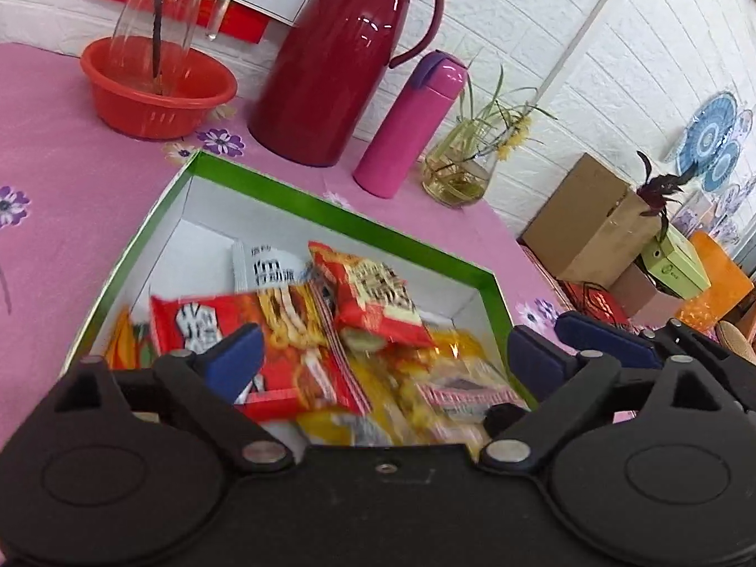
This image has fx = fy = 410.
Flicking between left and right images of a stereo camera here, which would appear to jump less: the dark red thermos jug or the red packet located at (x=374, y=292)?
the dark red thermos jug

Pulled directly away from the camera, would the red packet located at (x=374, y=292) lead the way ahead of the plant?
no

